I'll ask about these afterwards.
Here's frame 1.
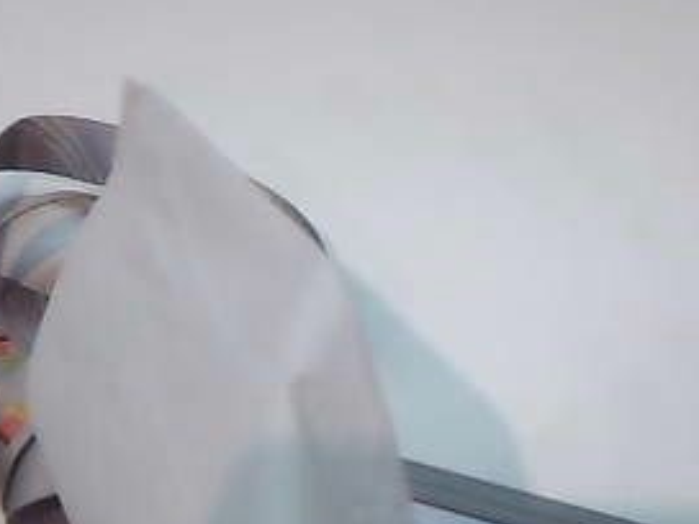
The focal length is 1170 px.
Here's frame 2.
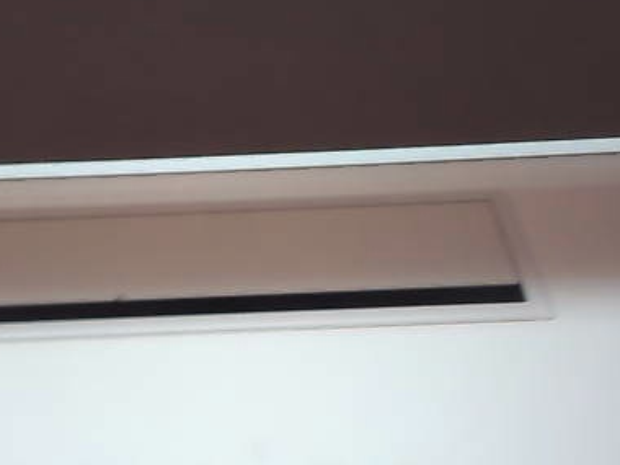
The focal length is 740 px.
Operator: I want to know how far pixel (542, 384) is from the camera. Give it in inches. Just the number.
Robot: 16.5
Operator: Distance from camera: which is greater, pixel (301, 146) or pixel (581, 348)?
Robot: pixel (301, 146)
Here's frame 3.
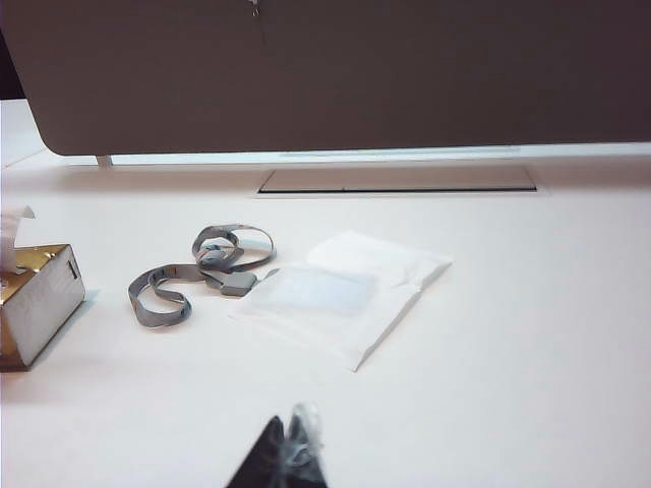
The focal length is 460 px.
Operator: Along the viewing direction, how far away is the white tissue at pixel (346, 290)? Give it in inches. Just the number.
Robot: 16.4
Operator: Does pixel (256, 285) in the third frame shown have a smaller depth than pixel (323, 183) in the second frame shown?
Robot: yes
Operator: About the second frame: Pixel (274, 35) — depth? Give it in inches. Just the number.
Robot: 18.1
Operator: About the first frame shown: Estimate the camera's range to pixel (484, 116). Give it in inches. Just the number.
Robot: 12.2
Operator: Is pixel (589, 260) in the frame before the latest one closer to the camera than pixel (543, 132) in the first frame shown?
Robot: no
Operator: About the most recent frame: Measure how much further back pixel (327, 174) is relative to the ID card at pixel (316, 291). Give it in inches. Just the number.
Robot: 11.4
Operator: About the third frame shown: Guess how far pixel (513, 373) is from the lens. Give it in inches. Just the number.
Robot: 12.5
